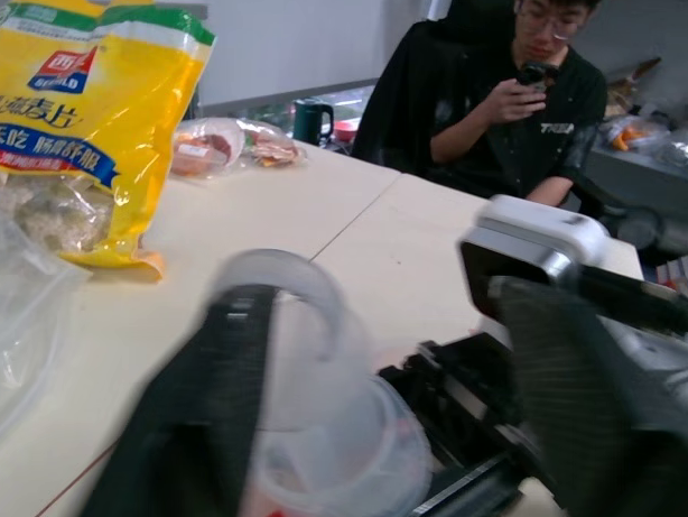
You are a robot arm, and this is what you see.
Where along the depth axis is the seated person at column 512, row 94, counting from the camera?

About 97.3 centimeters.

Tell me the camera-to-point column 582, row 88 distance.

About 102.8 centimeters.

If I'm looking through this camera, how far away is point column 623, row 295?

About 13.2 centimeters.

